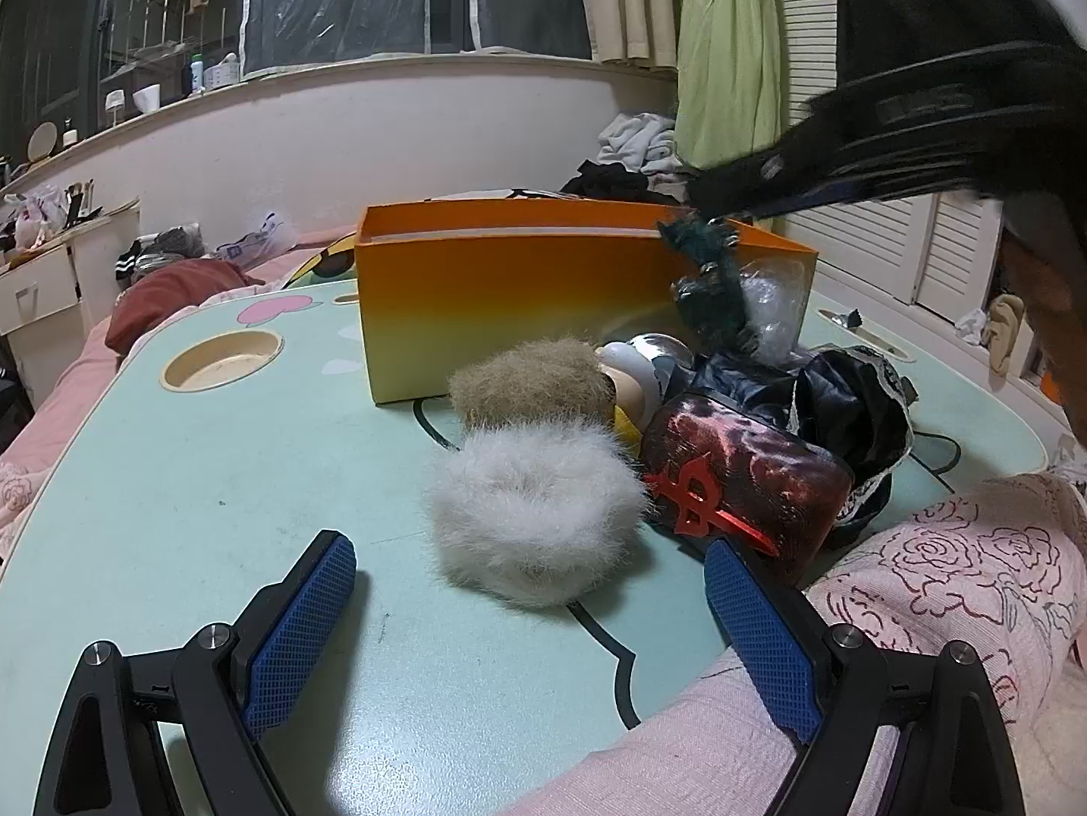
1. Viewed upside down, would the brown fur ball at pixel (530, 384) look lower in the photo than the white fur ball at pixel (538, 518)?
yes
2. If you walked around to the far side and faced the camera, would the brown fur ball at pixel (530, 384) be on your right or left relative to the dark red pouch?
right
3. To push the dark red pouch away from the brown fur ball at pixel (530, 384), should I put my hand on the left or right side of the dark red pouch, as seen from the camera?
left
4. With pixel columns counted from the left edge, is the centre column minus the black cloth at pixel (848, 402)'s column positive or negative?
negative
